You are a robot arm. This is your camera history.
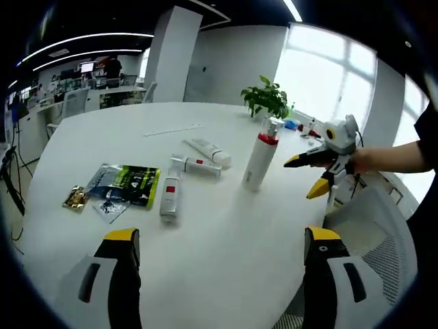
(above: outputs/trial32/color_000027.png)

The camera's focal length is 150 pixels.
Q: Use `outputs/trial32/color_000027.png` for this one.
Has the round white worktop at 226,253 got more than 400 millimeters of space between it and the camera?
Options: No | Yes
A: No
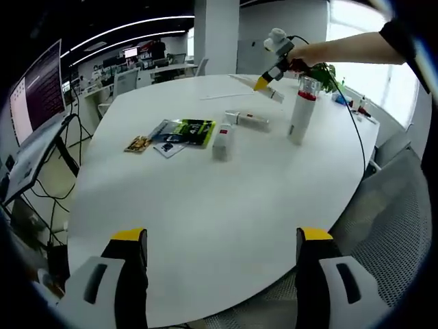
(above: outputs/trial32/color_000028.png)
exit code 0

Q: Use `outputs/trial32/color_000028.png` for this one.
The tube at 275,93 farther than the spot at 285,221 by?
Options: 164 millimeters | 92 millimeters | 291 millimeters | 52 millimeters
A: 164 millimeters
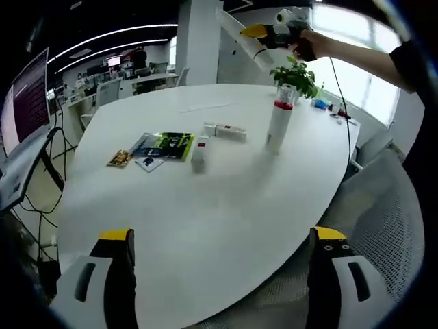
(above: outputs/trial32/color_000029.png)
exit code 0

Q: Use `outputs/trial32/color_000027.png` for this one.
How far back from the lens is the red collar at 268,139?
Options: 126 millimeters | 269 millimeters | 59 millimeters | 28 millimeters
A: 269 millimeters
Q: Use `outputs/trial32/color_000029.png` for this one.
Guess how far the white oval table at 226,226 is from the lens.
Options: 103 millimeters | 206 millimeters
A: 206 millimeters
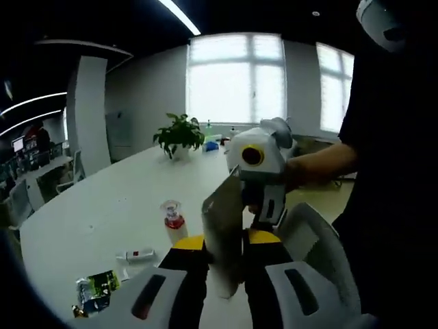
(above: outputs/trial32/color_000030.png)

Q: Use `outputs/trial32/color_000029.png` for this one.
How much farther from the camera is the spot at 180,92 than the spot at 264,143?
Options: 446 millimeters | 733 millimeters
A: 446 millimeters
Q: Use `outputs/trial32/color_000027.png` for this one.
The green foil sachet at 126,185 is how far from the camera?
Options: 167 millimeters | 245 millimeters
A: 245 millimeters
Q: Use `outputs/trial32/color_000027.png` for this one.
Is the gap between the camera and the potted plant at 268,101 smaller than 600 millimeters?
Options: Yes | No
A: No
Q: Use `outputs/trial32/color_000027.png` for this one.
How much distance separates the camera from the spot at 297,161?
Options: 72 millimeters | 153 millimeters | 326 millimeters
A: 326 millimeters
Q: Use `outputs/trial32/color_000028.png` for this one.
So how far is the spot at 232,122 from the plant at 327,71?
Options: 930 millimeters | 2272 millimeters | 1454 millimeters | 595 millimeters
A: 930 millimeters
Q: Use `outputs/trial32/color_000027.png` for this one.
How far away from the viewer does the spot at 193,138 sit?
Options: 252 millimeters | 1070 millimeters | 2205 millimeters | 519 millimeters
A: 519 millimeters
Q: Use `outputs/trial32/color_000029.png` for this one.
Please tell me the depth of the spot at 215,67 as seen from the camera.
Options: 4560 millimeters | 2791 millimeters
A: 2791 millimeters
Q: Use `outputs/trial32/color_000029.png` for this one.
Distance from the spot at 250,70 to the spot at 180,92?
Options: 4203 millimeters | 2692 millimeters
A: 2692 millimeters
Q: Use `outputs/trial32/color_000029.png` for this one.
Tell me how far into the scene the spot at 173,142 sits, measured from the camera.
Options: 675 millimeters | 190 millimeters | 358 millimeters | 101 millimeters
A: 358 millimeters
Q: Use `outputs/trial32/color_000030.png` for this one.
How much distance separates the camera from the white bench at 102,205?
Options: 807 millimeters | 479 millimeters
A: 479 millimeters
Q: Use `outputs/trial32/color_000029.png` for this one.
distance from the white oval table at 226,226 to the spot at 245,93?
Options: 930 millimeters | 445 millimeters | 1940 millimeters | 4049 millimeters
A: 930 millimeters
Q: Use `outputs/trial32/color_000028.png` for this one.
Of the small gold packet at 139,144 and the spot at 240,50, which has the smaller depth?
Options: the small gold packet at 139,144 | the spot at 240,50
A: the small gold packet at 139,144
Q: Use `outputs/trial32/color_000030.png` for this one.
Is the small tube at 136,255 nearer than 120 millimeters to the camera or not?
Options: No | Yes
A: No
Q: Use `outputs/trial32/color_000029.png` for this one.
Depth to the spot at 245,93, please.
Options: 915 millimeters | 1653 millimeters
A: 915 millimeters
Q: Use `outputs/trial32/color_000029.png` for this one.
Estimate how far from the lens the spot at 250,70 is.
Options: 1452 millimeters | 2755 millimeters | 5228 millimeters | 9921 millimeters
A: 2755 millimeters
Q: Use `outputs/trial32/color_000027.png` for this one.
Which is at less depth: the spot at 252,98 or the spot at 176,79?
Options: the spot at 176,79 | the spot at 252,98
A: the spot at 252,98
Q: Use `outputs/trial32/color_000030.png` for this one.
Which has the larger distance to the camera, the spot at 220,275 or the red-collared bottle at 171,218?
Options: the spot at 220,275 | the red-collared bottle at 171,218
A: the red-collared bottle at 171,218
